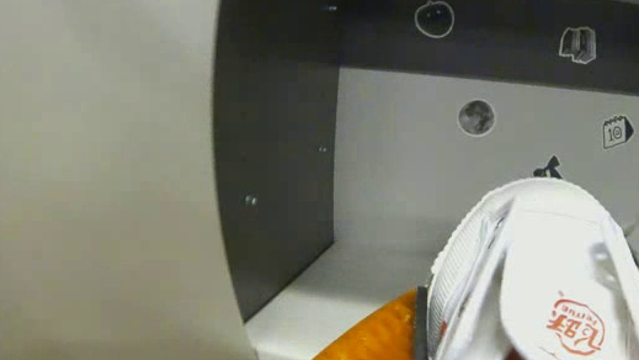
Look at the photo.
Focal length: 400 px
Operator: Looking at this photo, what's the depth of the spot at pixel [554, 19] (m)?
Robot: 0.311 m
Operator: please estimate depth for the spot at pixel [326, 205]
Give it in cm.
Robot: 41.7 cm
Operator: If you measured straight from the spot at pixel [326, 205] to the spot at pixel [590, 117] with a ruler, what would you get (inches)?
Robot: 12.0 in
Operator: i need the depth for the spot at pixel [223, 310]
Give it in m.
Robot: 0.219 m
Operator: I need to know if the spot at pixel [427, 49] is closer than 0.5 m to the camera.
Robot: yep
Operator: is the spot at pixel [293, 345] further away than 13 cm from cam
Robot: yep
